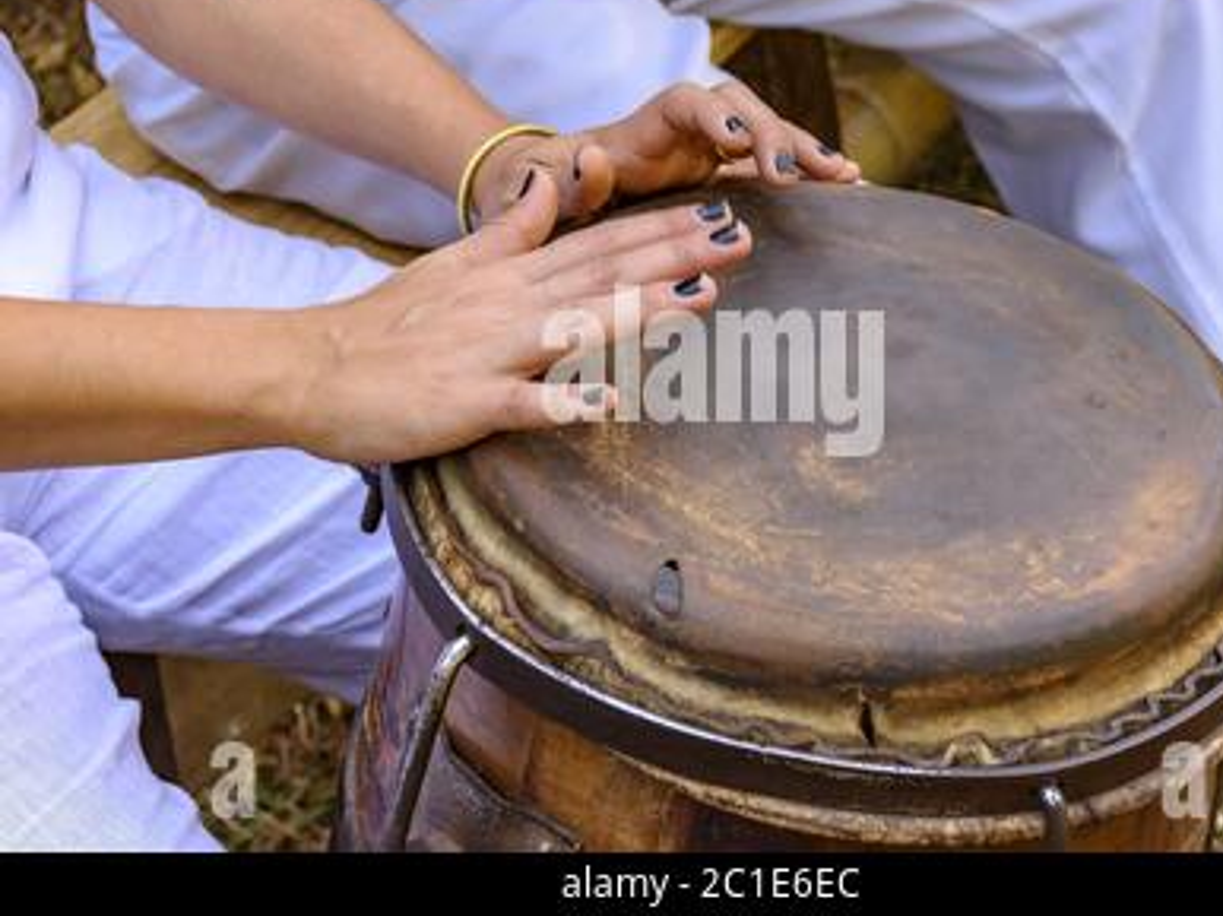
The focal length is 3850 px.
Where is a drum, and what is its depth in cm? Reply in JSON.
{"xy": [860, 575], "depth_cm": 129.3}
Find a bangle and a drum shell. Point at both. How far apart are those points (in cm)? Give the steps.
Bangle: pixel (480, 163), depth ≈ 154.1 cm
Drum shell: pixel (622, 797), depth ≈ 131.7 cm
Difference across the image ≈ 23.9 cm
Depth difference = 154.1 − 131.7 = 22.4 cm
Total distance = √(difference across the image² + depth difference²) = √(23.9² + 22.4²) = 32.8 cm
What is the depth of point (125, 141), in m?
1.88
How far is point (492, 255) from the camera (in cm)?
139.3
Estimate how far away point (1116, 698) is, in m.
1.30
